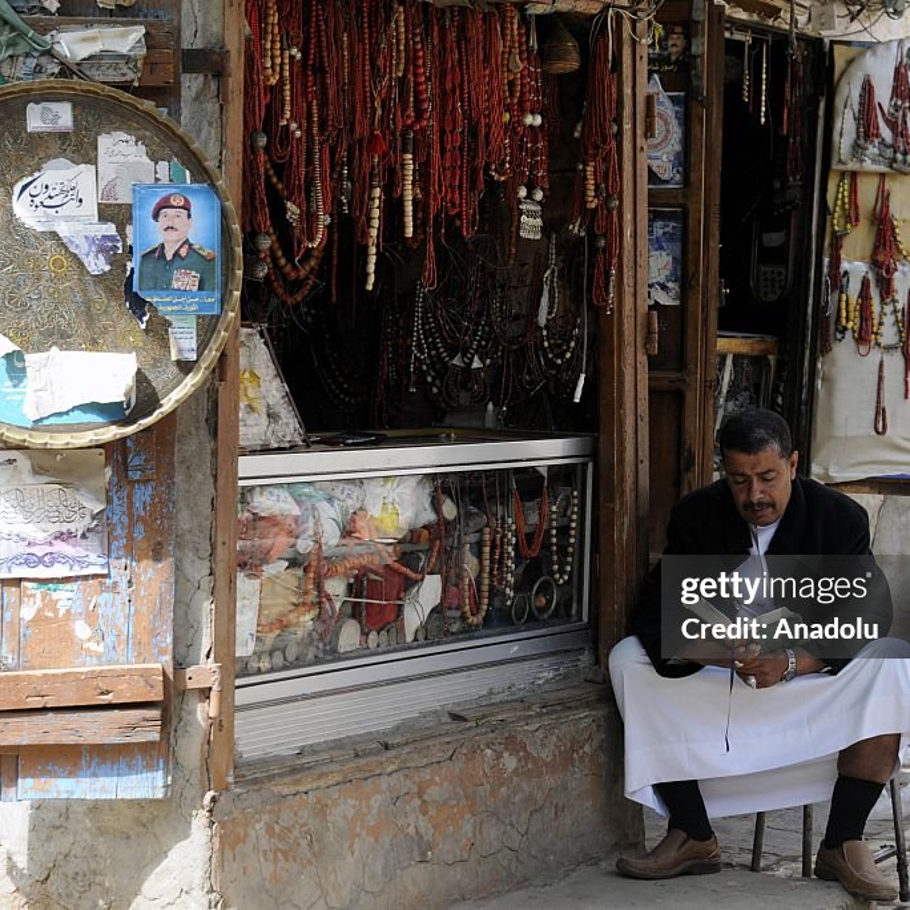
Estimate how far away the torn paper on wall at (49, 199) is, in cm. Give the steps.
Edges: (12, 194), (97, 194)
Physical span ≈ 19.6 cm
Span in the image = 97 − 12 = 85 px
Focal length ≈ 1550 px
Distance from the camera = focal length × physical span / span in the image = 1550 × 19.6 / 85 = 357.4 cm
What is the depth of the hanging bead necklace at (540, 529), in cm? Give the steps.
Edges: (517, 490), (524, 560)
Physical span ≈ 22.6 cm
Span in the image = √((524 − 517)² + (560 − 490)²) = 70 px
Distance from the camera = focal length × physical span / span in the image = 1550 × 22.6 / 70 = 500.4 cm
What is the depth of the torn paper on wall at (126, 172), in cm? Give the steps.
Edges: (121, 131), (121, 204)
Physical span ≈ 16.8 cm
Span in the image = 204 − 131 = 73 px
Distance from the camera = focal length × physical span / span in the image = 1550 × 16.8 / 73 = 356.7 cm
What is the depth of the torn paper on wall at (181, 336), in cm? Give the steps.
Edges: (182, 316), (184, 361)
Physical span ≈ 10.5 cm
Span in the image = √((184 − 182)² + (361 − 316)²) = 45 px
Distance from the camera = focal length × physical span / span in the image = 1550 × 10.5 / 45 = 361.7 cm
